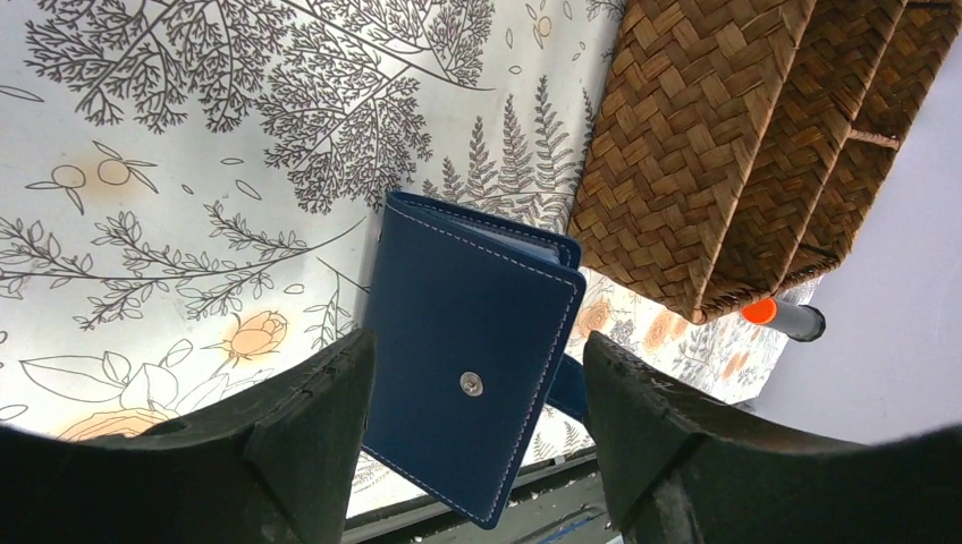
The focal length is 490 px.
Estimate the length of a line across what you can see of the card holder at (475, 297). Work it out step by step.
Real size ≈ 10.7 cm
Edges: (447, 505), (502, 220)
Size in the image = √((502 - 447)² + (505 - 220)²) = 290 px
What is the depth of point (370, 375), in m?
0.141
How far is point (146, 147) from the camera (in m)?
0.125
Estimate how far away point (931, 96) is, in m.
0.686
